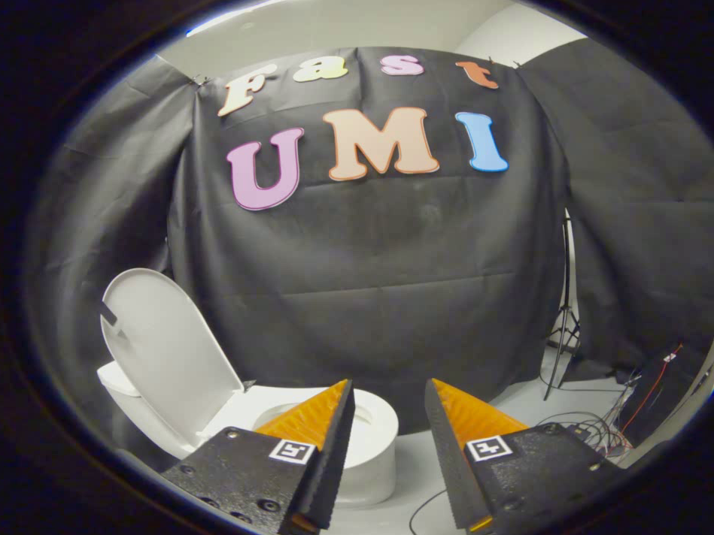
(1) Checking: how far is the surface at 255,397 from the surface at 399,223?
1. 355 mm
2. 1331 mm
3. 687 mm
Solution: 3
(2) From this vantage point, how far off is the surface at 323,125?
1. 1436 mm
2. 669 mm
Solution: 2
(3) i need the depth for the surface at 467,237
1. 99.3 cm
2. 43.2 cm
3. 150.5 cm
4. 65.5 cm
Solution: 4
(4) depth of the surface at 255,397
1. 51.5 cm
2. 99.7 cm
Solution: 1
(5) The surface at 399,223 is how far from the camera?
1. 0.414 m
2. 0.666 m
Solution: 2
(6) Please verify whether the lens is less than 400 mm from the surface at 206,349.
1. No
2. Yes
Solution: 1
